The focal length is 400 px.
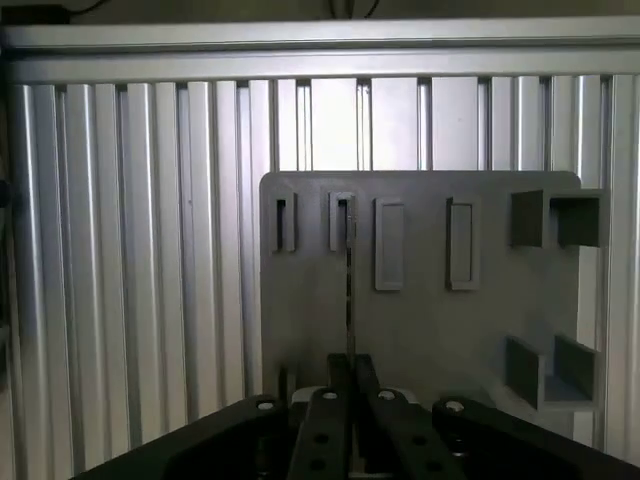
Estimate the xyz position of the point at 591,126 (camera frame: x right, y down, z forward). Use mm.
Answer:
(180, -78, 258)

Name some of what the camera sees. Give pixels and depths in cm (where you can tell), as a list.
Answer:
- fixture (430, 340): 25.5 cm
- edge-on ram (350, 290)

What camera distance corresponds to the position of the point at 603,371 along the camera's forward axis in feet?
0.88

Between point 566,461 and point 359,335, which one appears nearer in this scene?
point 566,461

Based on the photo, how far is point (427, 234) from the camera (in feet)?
0.83

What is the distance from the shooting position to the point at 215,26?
0.837 feet

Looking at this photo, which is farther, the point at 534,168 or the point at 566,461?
the point at 534,168

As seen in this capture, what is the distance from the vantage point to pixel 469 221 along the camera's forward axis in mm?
245

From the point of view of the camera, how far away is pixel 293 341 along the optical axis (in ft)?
0.84

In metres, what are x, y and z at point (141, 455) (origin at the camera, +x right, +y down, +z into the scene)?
(-0.035, 0.042, 0.077)

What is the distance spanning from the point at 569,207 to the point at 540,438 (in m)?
0.20

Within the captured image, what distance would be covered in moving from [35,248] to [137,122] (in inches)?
4.30

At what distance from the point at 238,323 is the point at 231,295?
1.9 centimetres

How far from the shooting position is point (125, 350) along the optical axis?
0.26 metres

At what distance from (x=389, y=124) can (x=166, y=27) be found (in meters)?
0.16

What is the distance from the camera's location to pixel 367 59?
25.6 centimetres

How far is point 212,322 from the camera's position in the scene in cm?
26.3
